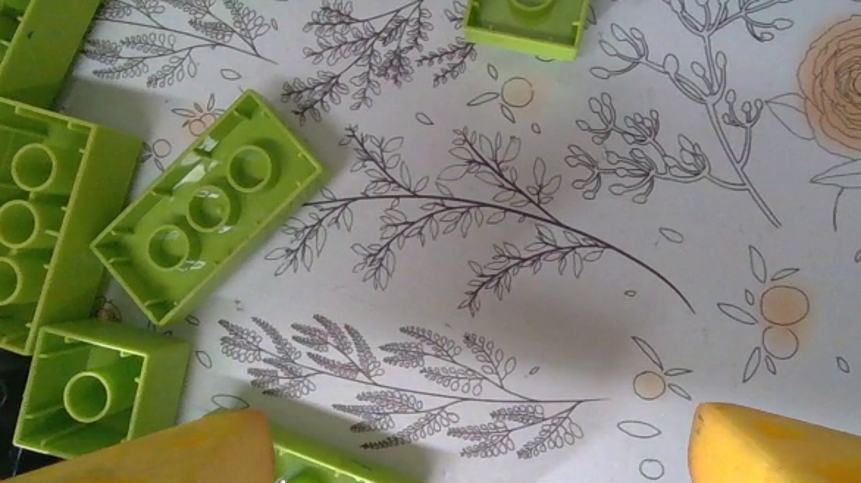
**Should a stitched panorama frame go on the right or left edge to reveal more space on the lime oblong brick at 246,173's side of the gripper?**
left

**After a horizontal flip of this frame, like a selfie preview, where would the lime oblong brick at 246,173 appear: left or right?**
right

